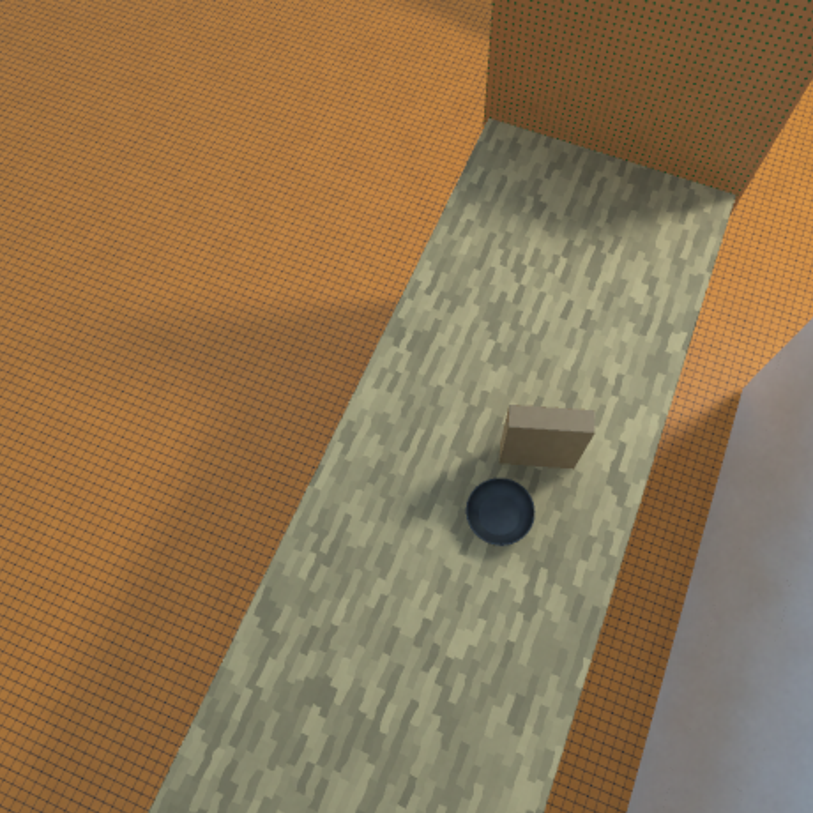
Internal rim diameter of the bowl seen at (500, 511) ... 106 mm
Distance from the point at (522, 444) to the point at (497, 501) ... 122 mm
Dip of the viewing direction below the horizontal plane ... 67°
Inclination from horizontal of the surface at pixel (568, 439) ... 89°
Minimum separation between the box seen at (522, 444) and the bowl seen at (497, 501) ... 34 mm
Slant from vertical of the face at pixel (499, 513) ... 90°
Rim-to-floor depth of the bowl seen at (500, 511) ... 25 mm
